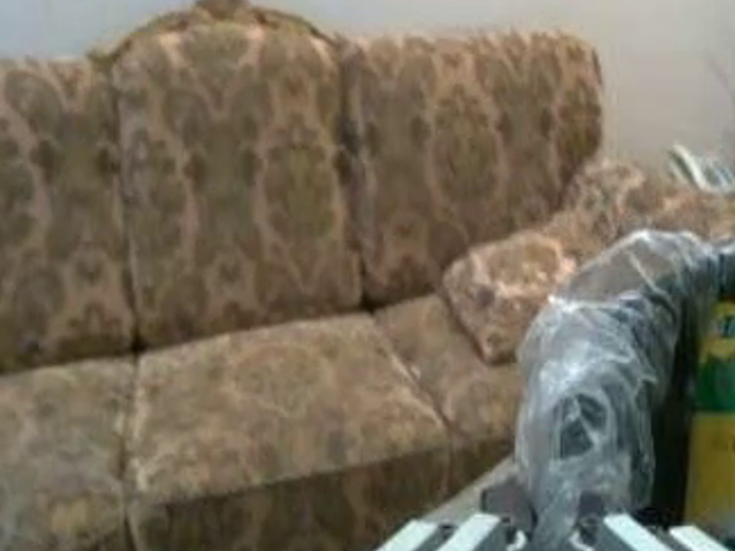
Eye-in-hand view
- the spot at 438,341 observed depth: 173.3 centimeters.
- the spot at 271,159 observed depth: 188.5 centimeters.
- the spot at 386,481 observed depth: 138.1 centimeters.
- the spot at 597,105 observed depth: 208.4 centimeters.
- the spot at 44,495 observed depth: 133.1 centimeters.
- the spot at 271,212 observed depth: 188.7 centimeters.
